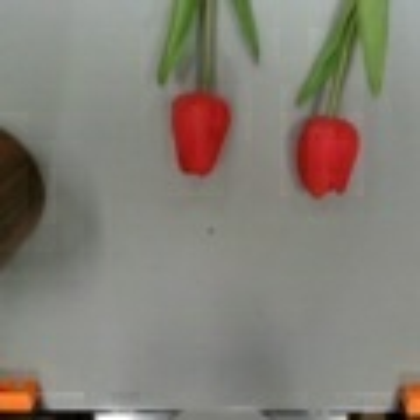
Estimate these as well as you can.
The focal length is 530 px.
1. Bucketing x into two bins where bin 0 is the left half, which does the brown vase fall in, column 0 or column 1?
Column 0
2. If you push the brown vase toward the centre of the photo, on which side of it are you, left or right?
Left
